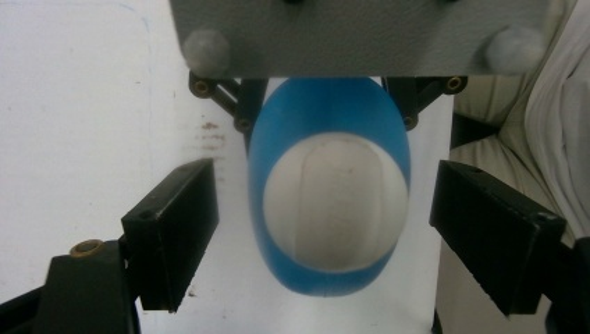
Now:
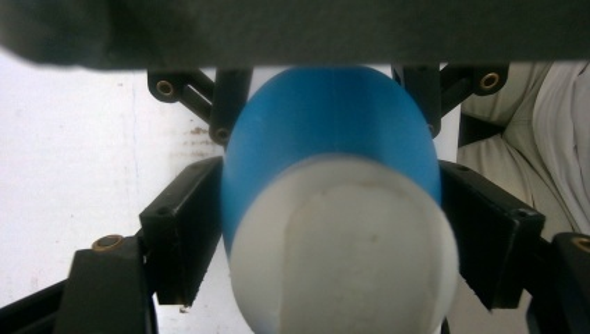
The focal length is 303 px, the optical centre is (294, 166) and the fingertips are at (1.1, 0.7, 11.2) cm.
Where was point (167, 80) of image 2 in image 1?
[204, 80]
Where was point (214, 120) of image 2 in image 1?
[238, 113]
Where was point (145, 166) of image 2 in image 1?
[159, 158]
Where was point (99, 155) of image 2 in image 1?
[116, 147]
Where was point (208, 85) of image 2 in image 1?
[234, 86]
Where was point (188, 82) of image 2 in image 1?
[219, 83]
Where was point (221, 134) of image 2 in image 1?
[244, 124]
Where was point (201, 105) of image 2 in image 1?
[228, 101]
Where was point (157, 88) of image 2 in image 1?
[195, 86]
